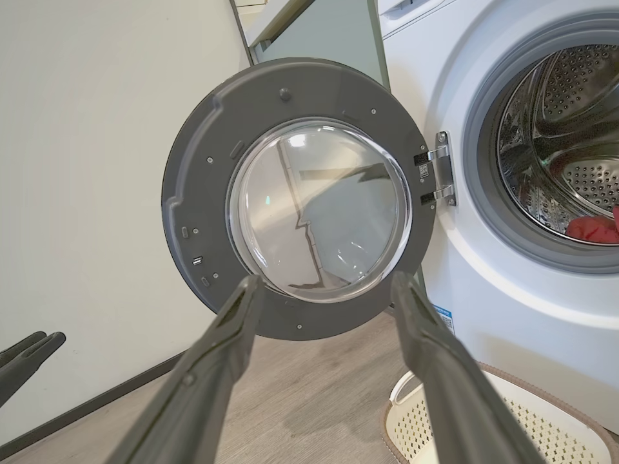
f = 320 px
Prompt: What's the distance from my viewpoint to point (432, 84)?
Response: roughly 50.7 centimeters

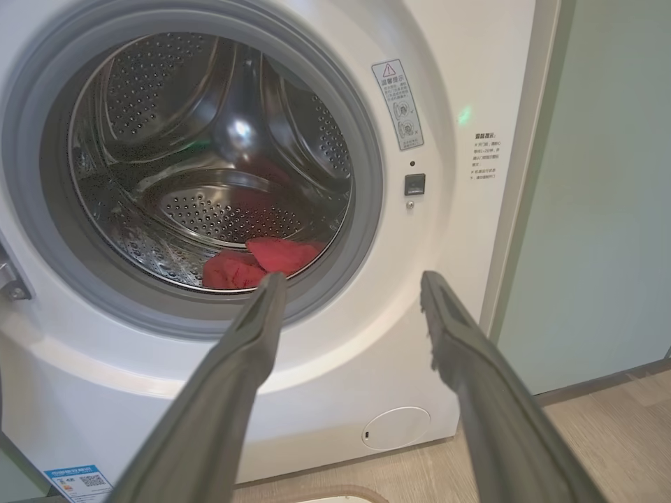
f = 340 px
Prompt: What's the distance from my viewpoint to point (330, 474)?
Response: roughly 56.9 centimeters

